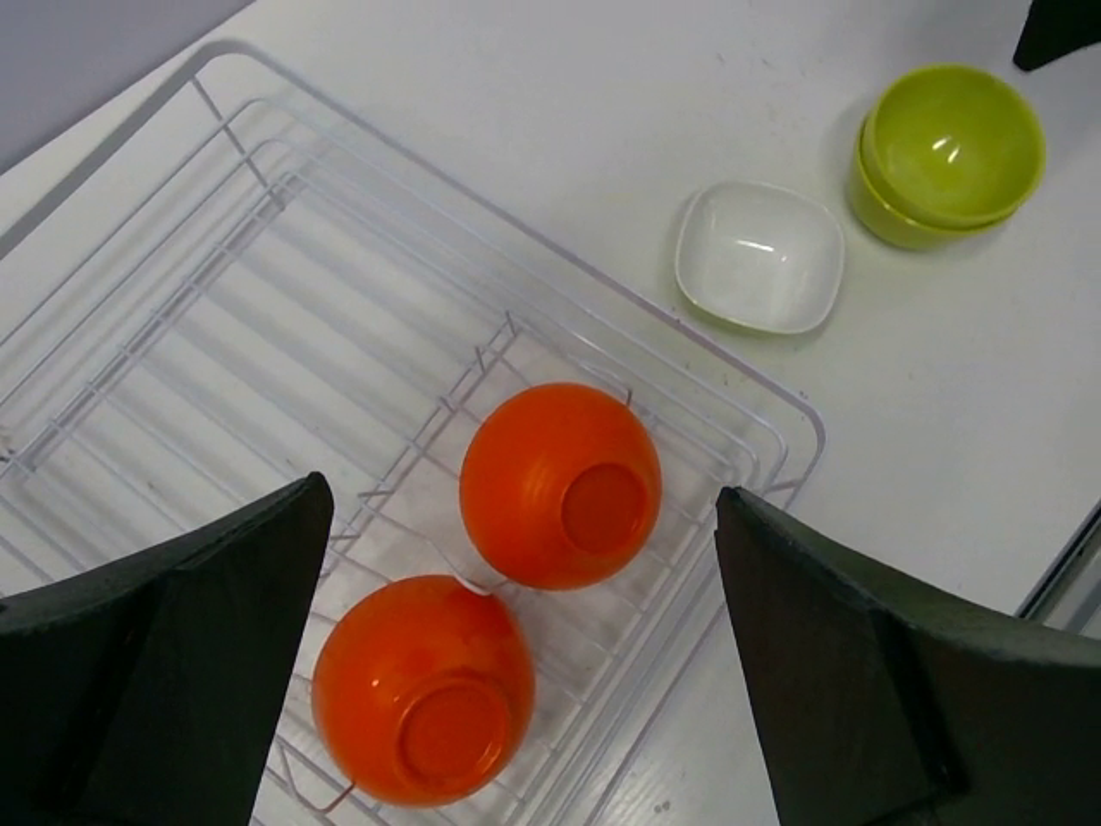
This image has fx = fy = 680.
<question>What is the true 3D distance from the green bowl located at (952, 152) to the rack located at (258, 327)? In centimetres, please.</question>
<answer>49 centimetres.</answer>
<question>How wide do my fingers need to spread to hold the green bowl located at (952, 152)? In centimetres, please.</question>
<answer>11 centimetres.</answer>
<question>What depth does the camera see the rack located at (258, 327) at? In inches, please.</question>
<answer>18 inches.</answer>
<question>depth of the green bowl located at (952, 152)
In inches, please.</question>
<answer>18 inches.</answer>
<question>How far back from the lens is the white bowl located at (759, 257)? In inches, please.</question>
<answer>18 inches.</answer>
